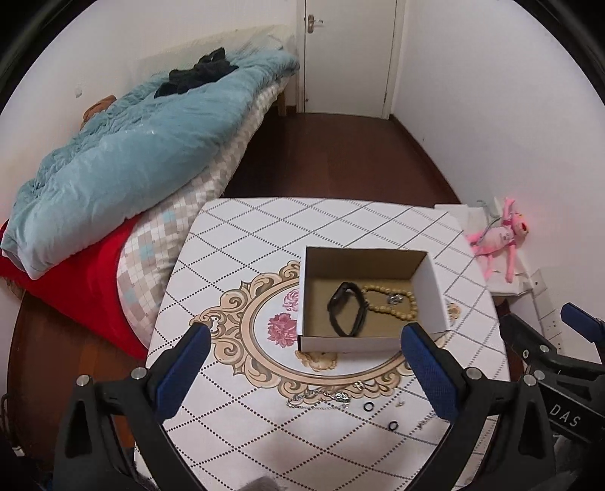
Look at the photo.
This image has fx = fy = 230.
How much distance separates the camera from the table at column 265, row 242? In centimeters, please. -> 38.5 centimeters
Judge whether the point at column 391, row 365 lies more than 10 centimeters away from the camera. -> yes
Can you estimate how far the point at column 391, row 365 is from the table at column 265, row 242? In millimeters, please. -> 273 millimeters
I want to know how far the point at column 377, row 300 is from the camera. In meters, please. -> 0.320 meters
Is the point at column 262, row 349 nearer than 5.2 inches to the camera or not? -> no
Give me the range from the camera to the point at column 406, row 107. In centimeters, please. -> 155.5 centimeters
